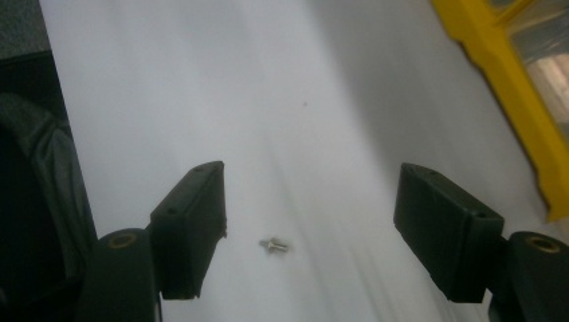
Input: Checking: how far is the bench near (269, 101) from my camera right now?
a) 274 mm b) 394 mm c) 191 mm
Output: c)
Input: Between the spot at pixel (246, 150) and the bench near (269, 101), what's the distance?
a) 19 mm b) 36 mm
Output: b)
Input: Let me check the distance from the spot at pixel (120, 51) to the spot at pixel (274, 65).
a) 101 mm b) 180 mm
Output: a)
